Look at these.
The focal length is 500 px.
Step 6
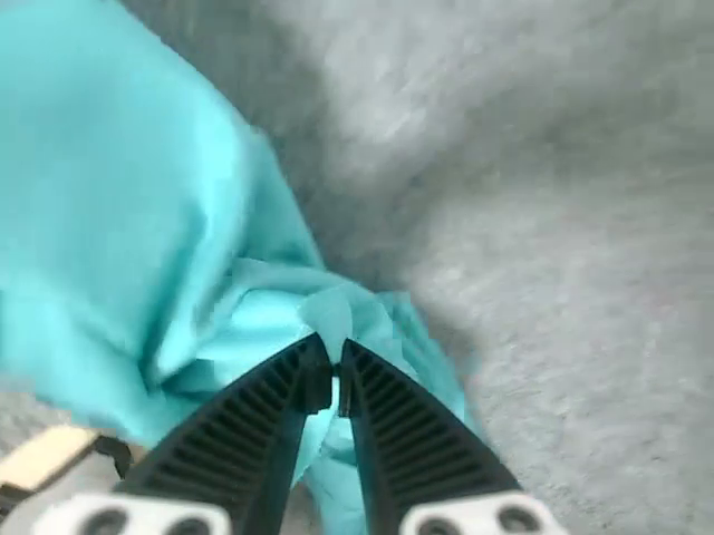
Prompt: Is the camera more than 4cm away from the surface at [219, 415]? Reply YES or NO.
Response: YES

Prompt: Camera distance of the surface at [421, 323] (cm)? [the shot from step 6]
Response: Approximately 19.9cm

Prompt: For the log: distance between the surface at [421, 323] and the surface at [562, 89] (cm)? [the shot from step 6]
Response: Approximately 9.7cm

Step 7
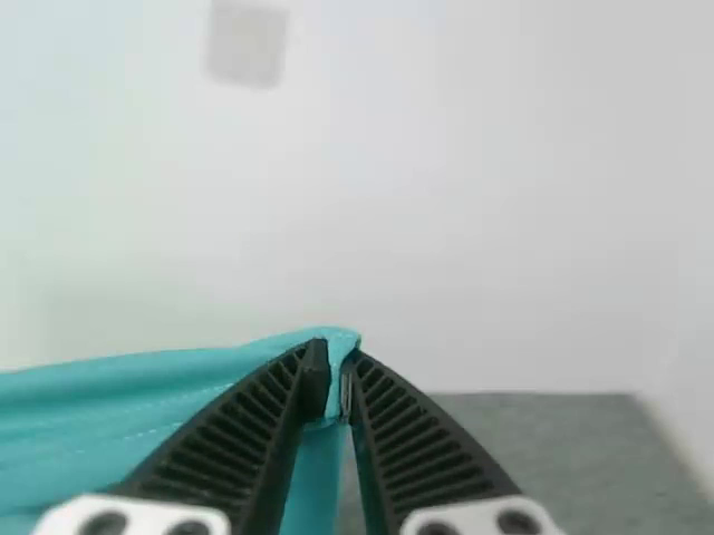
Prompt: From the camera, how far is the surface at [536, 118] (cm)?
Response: Approximately 46.8cm

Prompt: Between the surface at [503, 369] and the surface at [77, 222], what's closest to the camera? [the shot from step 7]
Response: The surface at [77, 222]

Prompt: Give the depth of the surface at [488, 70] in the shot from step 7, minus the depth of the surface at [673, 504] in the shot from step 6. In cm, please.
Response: 21.7cm

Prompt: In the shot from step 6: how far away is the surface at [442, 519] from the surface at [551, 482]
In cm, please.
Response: Approximately 18.3cm

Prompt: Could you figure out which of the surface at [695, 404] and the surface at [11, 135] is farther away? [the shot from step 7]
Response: The surface at [695, 404]

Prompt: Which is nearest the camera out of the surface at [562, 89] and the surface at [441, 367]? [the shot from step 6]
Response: The surface at [562, 89]

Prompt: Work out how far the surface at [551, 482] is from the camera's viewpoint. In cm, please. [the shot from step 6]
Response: Approximately 23.1cm

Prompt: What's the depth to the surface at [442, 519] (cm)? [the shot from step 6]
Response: Approximately 7.5cm

